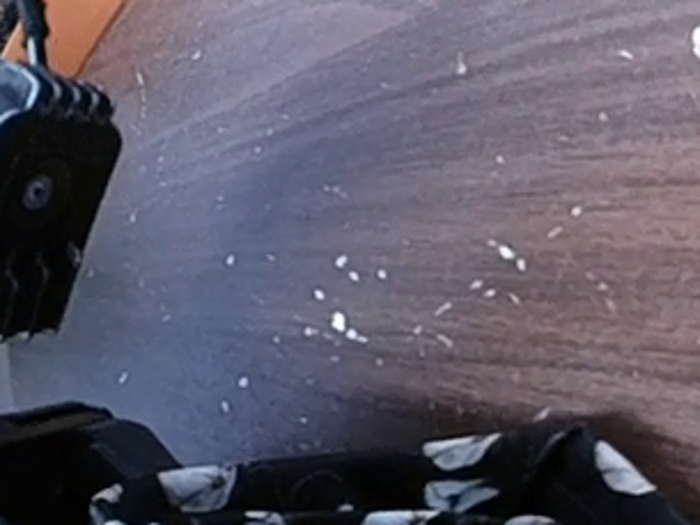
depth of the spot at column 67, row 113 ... 14.1 cm
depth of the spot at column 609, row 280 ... 12.9 cm
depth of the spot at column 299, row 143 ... 22.3 cm
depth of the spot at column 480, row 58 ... 17.4 cm
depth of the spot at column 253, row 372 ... 20.6 cm
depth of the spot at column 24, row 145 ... 13.5 cm
